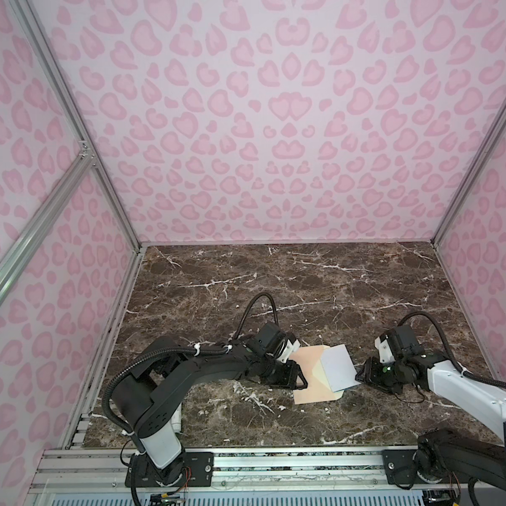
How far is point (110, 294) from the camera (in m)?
1.106
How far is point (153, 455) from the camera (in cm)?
59.4
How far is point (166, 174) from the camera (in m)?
1.046
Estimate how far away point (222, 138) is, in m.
0.963
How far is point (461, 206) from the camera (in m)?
1.105
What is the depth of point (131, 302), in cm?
106.8
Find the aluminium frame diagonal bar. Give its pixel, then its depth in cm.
(46, 211), 75.6 cm
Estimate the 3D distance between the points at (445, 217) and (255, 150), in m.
0.740
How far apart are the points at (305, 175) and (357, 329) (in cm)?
52.9
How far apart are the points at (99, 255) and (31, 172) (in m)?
0.341
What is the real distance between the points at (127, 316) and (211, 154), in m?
0.590
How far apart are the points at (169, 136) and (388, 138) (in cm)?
66.2
